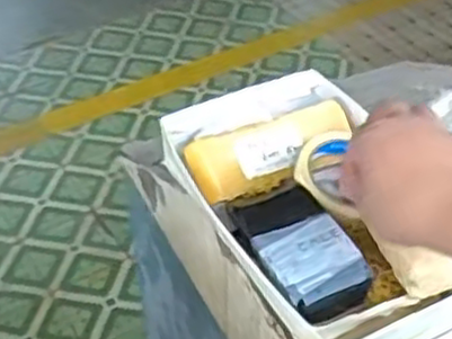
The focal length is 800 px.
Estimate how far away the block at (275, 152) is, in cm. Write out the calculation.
Edge pixels: (191, 176), (351, 128)
Physical span ≈ 16.0 cm
Span in pixels = sqrt((351 - 191)^2 + (176 - 128)^2) = 167 px
Depth = focal length * physical span / span in pixels = 800 * 16.0 / 167 = 76.6 cm
